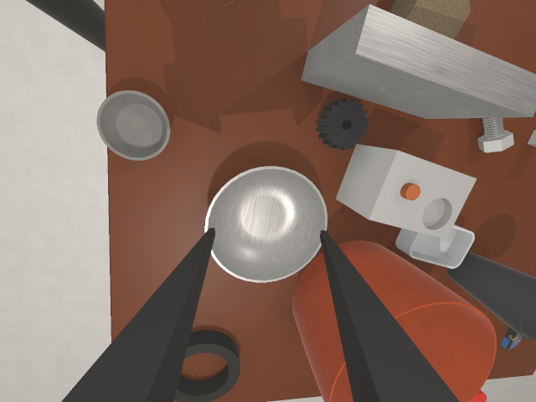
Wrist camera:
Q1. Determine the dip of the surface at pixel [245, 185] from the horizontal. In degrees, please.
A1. 37 deg

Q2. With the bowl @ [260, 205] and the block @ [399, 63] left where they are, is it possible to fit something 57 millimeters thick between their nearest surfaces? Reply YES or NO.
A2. YES

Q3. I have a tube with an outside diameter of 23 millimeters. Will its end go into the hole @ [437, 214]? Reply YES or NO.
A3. YES

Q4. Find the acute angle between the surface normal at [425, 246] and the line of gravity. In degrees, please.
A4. 0 deg

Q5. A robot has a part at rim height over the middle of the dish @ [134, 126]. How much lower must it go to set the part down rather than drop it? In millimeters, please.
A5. 18 millimeters

